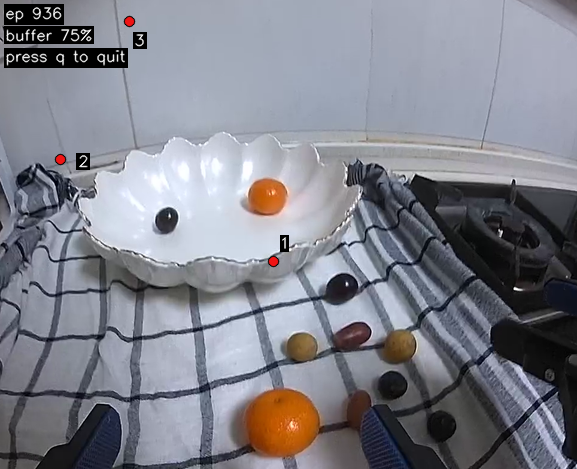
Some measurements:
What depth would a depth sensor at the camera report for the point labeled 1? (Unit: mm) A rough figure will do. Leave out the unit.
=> 275
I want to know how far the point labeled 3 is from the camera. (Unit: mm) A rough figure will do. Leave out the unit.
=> 382
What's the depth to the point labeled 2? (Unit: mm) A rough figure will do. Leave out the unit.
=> 450
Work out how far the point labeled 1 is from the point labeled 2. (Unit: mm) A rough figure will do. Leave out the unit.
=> 382
